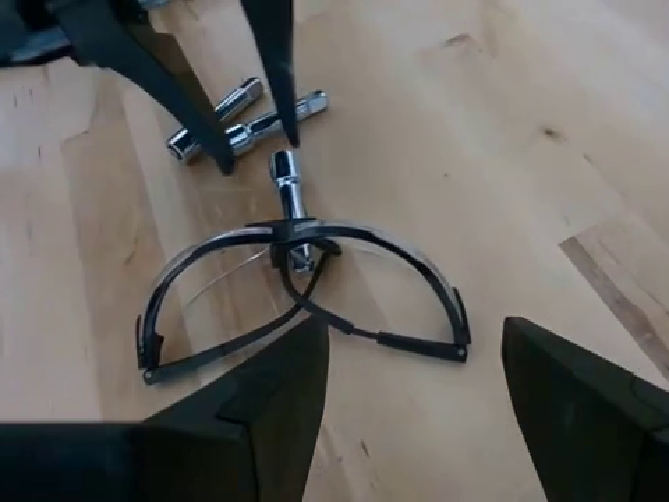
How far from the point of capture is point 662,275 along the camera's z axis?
19.0cm

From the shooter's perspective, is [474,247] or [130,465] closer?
[130,465]

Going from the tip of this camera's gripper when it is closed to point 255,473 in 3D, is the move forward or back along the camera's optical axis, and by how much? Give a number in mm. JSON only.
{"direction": "back", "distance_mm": 49}

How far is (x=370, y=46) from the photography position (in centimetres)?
29.7

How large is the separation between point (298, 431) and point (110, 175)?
0.826 feet

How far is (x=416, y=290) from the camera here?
0.688ft

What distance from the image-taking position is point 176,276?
0.767 ft

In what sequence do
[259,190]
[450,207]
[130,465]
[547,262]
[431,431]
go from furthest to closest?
1. [259,190]
2. [450,207]
3. [547,262]
4. [431,431]
5. [130,465]

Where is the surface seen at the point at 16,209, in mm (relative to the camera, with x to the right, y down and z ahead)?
(-188, -24, 282)

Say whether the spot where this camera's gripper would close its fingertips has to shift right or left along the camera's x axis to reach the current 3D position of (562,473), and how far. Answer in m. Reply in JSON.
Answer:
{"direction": "right", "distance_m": 0.020}

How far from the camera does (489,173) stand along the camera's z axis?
233 mm

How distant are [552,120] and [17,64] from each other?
256 mm

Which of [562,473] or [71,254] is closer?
[562,473]

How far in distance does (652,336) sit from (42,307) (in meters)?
0.293

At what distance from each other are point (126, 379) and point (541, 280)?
0.650ft

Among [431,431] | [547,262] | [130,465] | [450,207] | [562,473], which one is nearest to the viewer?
[130,465]

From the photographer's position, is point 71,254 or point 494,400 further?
point 71,254

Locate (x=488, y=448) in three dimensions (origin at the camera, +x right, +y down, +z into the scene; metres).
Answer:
(0.061, 0.078, 0.173)

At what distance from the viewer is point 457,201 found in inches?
8.99

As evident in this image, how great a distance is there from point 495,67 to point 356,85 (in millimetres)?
86

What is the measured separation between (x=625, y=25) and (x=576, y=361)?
28.5 cm

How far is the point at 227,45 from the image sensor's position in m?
0.322

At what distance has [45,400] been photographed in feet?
0.717

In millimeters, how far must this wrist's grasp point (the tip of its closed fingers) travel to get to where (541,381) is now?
33

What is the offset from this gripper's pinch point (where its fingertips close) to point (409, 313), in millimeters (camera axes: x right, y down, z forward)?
(15, 9, 98)

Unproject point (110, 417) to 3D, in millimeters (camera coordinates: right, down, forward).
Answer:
(-99, 75, 208)

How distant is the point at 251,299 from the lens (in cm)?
22.4
